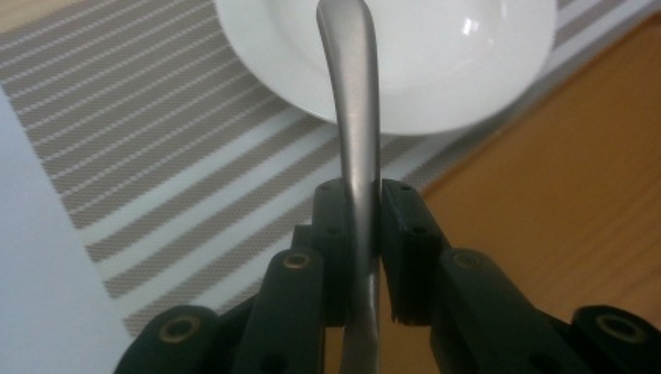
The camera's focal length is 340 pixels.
Determine whether the white plate located at x=437, y=63 or point x=354, y=95 is closer to the camera.
=> Point x=354, y=95 is closer.
Estimate the distance from the camera to point x=92, y=117. Report lengths in m.
=> It's 0.206 m away.
dist the white plate located at x=437, y=63 to point x=128, y=271 in m?
=> roughly 0.222 m
What distance is point x=558, y=94 from the camera at in m?
=> Estimated at 0.221 m.
distance from point x=92, y=117 to point x=100, y=310 in m?
=> Close to 0.115 m.
How far from the camera would you say point x=507, y=268 is in m?
=> 0.190 m.
